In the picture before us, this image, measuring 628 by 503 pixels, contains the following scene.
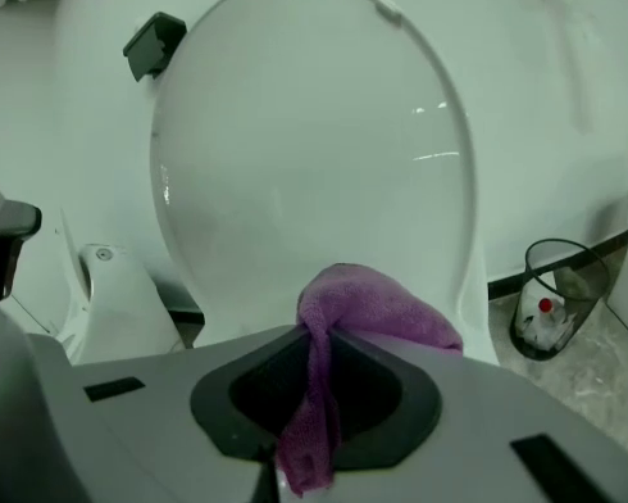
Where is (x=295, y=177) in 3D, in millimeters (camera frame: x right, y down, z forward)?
(-17, -67, 167)

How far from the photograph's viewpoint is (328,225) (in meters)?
0.176

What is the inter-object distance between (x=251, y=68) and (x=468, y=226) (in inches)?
9.80

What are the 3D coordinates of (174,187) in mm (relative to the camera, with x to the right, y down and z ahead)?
(-174, -75, 204)

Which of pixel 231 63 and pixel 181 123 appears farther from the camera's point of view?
pixel 181 123

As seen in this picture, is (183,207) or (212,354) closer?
(212,354)

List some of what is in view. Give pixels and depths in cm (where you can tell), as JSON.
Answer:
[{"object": "dark bin", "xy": [559, 289]}, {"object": "raised white lid", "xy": [308, 135], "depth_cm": 15.1}]

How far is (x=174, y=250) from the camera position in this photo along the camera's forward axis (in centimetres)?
23.8

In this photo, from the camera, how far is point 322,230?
7.05 inches

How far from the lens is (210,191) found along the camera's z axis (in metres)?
0.194

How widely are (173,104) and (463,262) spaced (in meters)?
0.357

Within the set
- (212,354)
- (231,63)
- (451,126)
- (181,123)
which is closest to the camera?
(212,354)

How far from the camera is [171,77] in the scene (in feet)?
0.506

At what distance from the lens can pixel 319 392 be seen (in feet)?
0.330

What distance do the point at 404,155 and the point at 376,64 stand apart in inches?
3.22

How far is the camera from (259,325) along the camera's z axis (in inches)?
10.03

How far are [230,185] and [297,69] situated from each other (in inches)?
5.15

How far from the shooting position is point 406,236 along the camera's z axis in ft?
0.518
